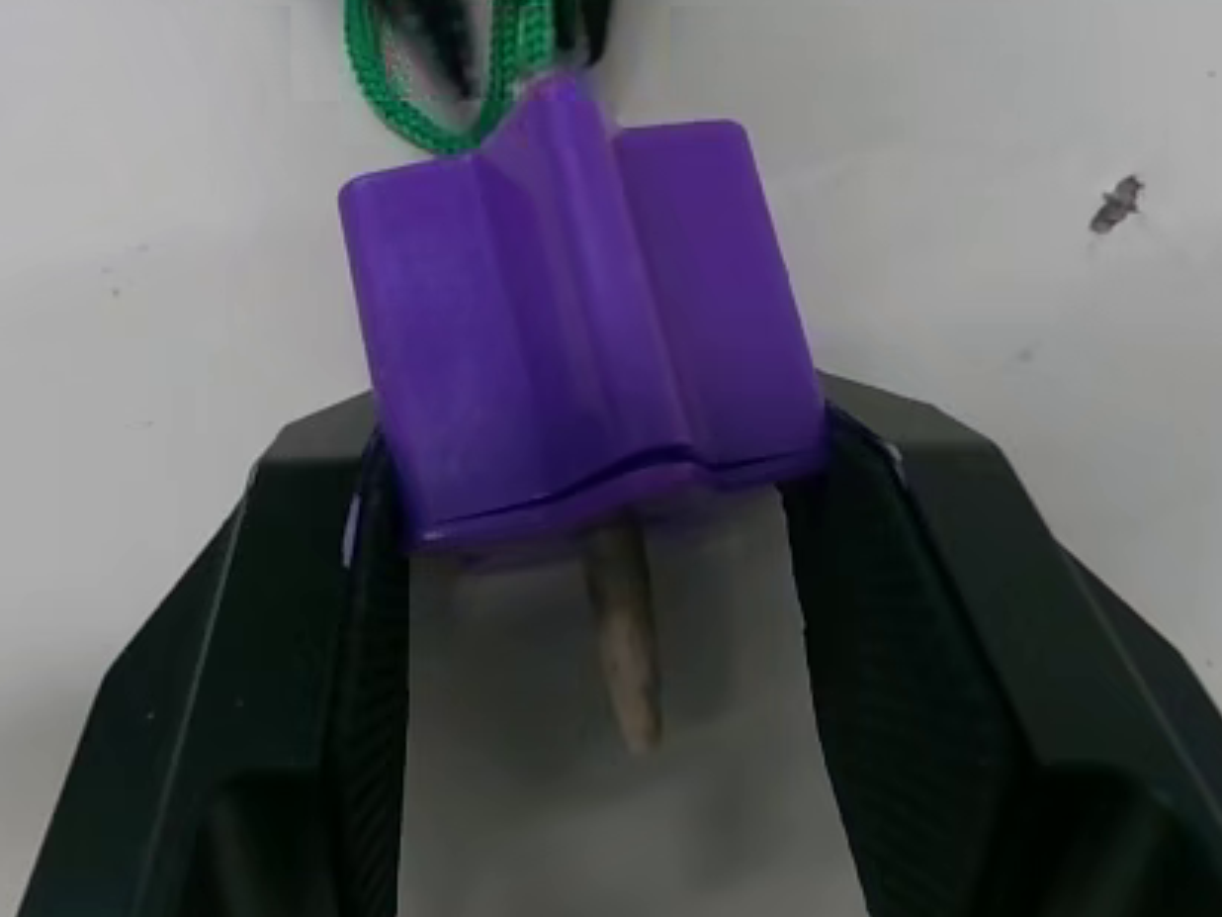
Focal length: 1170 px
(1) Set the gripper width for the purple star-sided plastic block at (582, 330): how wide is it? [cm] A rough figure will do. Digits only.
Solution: 3
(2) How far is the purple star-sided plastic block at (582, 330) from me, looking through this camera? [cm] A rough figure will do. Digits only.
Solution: 8
